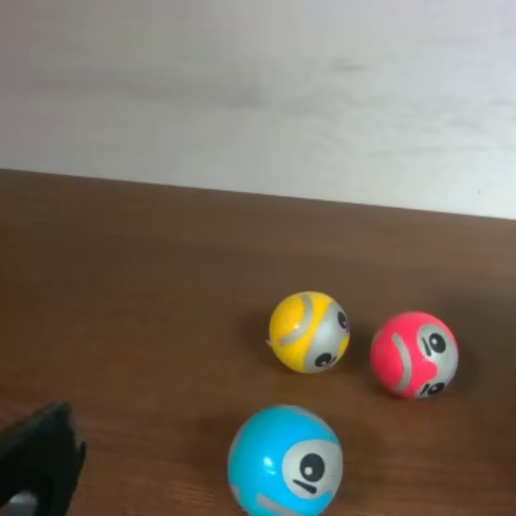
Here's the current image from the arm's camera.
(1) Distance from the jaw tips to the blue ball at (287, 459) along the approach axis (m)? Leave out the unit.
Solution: 0.085
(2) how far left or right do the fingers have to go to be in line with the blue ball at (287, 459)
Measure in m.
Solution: 0.009 to the left
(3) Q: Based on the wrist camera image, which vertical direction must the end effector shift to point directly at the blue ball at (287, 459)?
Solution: down
